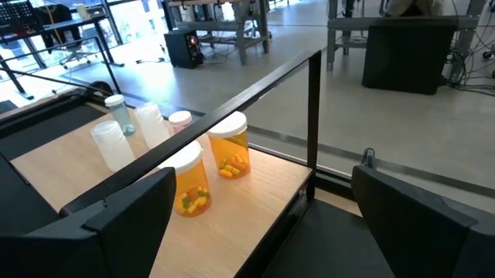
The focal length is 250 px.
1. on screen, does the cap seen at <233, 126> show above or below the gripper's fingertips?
Above
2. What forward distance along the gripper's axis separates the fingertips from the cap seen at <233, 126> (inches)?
Around 6.0 in
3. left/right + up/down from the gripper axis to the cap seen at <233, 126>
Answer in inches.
0.9 in left and 0.9 in down
